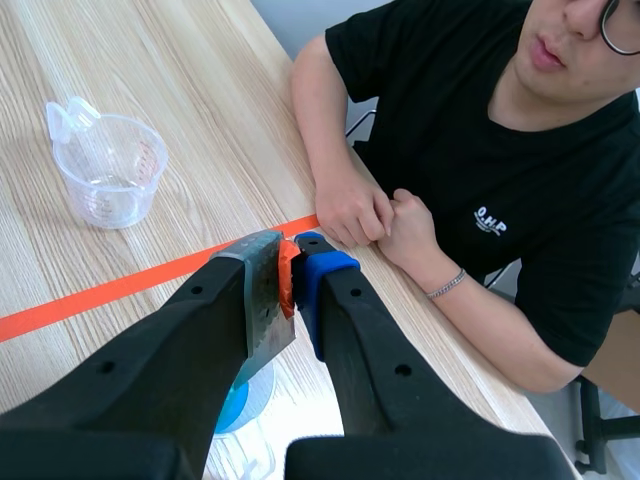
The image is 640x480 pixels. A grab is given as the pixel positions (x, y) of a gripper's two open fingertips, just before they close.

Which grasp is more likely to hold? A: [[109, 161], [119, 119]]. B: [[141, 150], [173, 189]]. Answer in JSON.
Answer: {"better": "A", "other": "finger_hits_object"}

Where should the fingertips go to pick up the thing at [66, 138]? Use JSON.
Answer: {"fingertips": [[126, 183], [169, 205]]}

